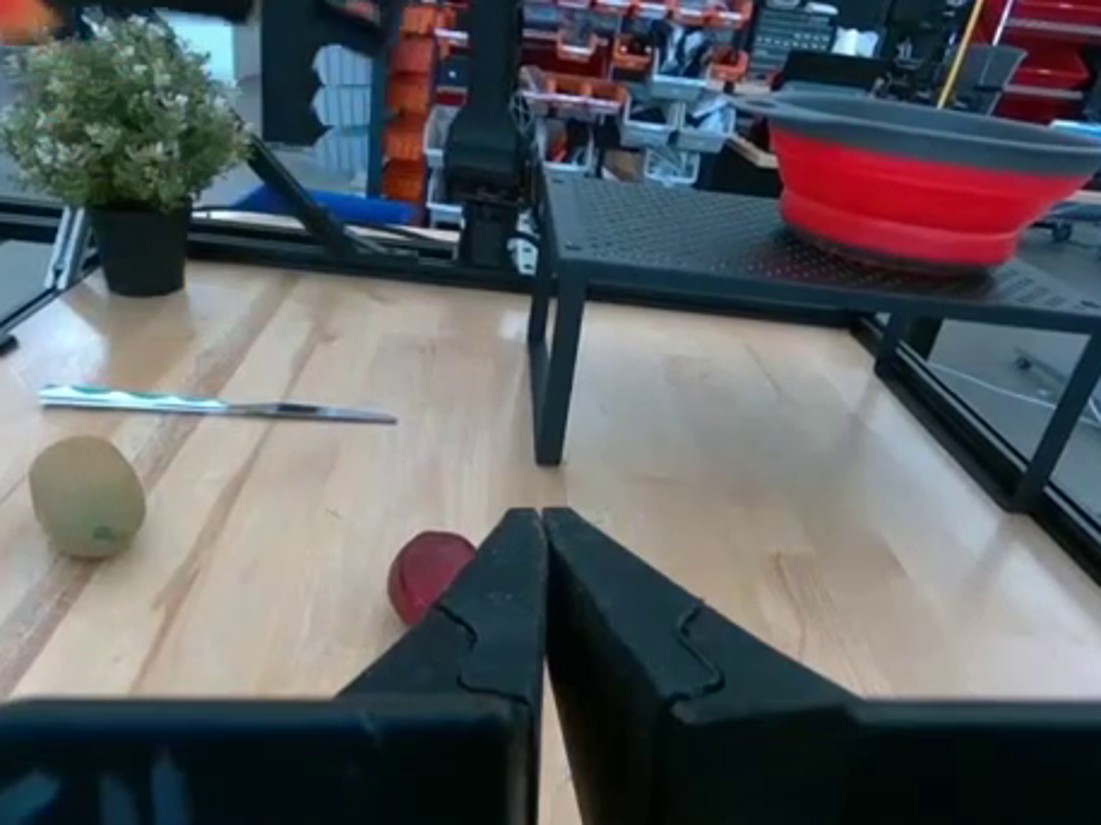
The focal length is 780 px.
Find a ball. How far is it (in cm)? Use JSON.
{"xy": [85, 484], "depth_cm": 36.1}
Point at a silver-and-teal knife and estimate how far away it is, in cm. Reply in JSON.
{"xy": [58, 398], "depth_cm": 49.8}
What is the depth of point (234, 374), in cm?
56.2
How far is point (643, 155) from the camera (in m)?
2.185
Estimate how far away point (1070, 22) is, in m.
3.806
